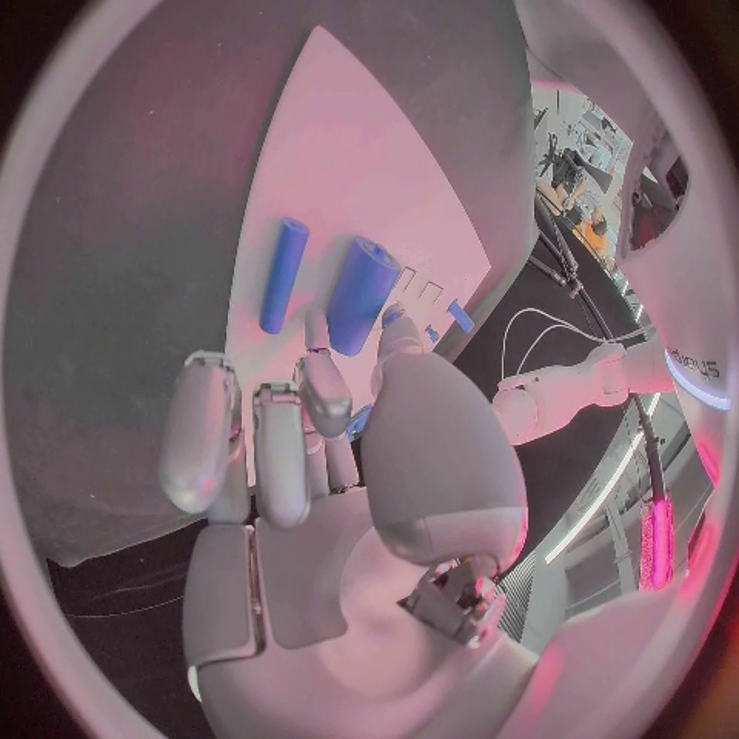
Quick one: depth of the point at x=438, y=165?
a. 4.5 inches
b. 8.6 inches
a.
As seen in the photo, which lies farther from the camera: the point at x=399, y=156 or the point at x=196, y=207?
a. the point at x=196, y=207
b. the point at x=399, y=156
b.
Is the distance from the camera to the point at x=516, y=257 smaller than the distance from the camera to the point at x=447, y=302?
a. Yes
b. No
b.
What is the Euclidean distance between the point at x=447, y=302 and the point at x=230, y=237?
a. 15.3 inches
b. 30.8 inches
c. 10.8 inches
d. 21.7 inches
c.
